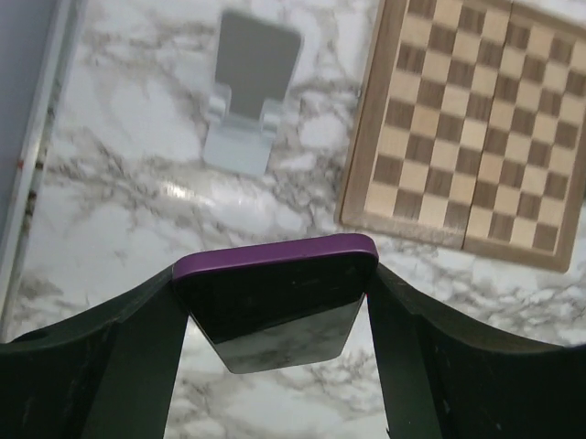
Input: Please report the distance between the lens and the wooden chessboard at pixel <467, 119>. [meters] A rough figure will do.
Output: 0.39 m
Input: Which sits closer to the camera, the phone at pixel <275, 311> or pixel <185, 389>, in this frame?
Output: the phone at pixel <275, 311>
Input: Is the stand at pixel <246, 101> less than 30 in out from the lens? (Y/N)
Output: Y
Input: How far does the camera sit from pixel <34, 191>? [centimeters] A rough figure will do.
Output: 35 cm
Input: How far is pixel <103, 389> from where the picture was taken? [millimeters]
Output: 77 mm
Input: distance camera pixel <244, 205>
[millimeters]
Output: 382 mm
